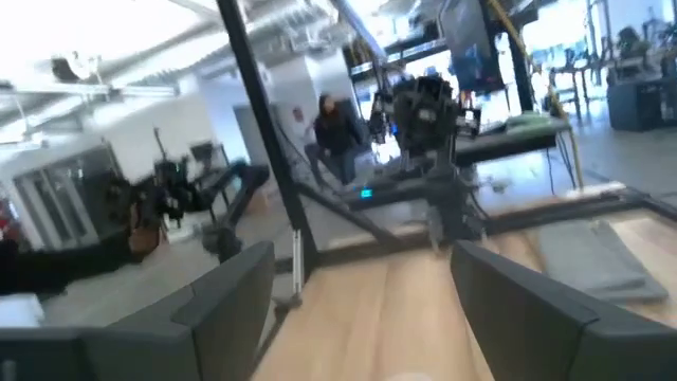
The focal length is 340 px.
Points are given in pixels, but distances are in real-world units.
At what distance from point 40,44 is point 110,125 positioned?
3.840 feet

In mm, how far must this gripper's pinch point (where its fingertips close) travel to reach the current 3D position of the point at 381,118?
535

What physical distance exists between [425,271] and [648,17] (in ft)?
17.184

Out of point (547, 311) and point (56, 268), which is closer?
point (547, 311)

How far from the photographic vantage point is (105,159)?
4.776 metres

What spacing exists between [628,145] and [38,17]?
681.1 centimetres

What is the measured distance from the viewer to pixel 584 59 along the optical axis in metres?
4.448

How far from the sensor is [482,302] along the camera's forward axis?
89 millimetres

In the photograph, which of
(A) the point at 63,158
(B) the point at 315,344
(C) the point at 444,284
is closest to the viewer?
(B) the point at 315,344

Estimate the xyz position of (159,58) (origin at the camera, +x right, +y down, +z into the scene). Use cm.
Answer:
(-252.9, -192.2, 488.3)

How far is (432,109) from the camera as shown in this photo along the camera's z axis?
58.2 cm

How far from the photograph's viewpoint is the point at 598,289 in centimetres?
47.5

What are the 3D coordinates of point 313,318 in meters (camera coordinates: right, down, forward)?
(-0.043, 0.241, 0.661)

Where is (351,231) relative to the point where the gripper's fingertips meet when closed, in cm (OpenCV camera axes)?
(3.0, 8.0, 77.6)

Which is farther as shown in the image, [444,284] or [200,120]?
[200,120]

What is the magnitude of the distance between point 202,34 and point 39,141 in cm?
264.7

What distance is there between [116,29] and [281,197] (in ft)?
16.235

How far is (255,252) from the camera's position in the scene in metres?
0.095

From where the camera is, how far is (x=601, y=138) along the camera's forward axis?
14.226 ft

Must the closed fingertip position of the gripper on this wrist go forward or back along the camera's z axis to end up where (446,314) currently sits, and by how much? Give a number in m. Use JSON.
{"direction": "forward", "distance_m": 0.436}

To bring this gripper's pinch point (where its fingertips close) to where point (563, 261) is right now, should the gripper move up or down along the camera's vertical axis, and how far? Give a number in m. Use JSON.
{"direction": "down", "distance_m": 0.097}

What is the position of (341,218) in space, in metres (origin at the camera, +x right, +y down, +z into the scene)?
(0.013, 0.063, 0.852)

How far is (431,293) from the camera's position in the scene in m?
0.619

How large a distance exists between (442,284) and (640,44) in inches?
205.09

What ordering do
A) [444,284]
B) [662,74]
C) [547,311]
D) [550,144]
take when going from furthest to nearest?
[662,74], [550,144], [444,284], [547,311]

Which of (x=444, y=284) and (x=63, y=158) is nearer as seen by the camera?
(x=444, y=284)

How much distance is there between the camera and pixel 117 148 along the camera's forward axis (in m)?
4.937
